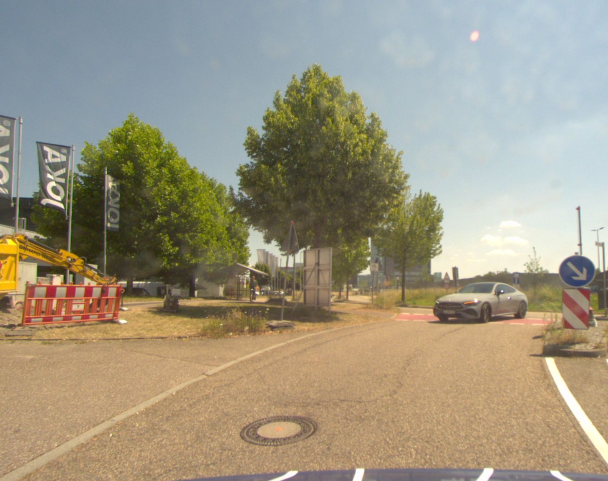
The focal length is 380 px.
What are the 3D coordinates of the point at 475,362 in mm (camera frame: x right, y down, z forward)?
(3539, 2474, 7152)

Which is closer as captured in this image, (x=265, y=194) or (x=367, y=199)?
(x=367, y=199)

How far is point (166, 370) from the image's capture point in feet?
22.9

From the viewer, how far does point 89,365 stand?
7190 mm

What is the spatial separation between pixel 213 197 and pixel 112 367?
78.8 feet

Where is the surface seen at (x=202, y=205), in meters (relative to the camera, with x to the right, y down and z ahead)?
(-5.86, -2.01, 24.44)

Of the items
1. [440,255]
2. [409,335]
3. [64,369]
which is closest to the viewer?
[64,369]

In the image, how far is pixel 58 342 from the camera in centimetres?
877

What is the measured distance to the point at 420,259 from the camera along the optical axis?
28599 mm

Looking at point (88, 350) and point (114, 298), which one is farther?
point (114, 298)

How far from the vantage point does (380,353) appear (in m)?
8.47

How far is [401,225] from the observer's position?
28727mm

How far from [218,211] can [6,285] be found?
24.6 meters

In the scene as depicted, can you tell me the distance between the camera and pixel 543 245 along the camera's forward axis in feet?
22.0

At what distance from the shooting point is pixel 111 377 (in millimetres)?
6416

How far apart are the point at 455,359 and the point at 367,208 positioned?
299 inches

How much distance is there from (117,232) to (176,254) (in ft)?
10.1

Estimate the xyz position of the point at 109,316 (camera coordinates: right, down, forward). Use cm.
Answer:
(-566, 229, 1214)

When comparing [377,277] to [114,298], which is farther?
[377,277]

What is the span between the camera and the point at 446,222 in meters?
29.9

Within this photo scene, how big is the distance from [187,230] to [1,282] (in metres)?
19.4

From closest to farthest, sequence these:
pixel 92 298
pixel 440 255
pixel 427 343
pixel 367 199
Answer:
1. pixel 427 343
2. pixel 92 298
3. pixel 367 199
4. pixel 440 255

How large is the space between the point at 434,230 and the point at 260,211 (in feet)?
58.3
